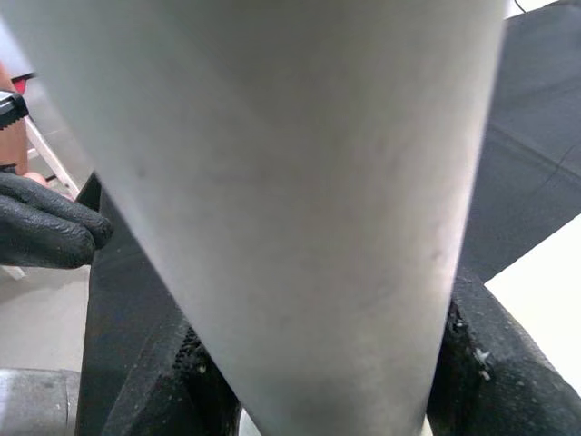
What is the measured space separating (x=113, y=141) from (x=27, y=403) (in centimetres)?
44.7

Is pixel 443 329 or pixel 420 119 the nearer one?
pixel 420 119

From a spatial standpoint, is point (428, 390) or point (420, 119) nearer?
point (420, 119)

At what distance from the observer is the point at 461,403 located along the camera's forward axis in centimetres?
6.3

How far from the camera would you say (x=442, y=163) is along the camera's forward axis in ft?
0.143

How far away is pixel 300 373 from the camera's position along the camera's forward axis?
54 millimetres

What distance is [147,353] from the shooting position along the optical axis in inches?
2.61

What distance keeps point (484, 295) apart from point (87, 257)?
15.8 centimetres

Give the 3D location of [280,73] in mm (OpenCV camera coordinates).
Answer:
(-1, -14, 35)

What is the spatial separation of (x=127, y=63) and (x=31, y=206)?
0.159 m

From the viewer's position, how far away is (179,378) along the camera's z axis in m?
0.060

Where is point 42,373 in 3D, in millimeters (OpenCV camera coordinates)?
(-267, 169, 404)

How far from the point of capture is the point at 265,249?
46mm

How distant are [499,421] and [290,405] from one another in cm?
3.1

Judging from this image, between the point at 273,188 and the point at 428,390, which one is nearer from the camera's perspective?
the point at 273,188

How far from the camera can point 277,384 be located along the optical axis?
55 millimetres

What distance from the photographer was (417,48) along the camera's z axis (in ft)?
0.115

